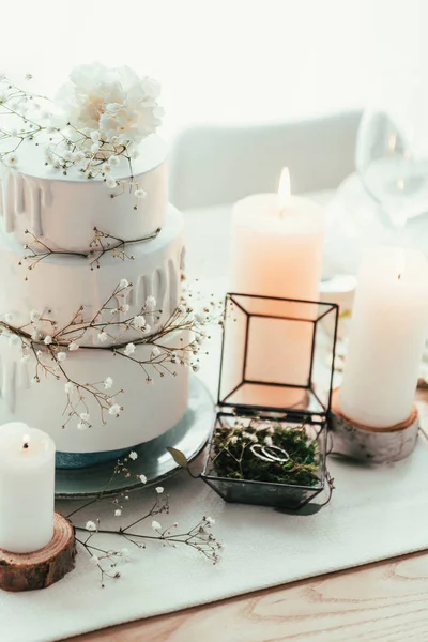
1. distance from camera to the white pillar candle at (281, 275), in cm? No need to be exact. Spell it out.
One hundred fifteen centimetres.
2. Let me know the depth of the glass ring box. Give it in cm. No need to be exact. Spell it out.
One hundred twenty centimetres.
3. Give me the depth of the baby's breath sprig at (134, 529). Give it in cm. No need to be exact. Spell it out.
One hundred seven centimetres.
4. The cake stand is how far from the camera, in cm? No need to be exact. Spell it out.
One hundred twelve centimetres.
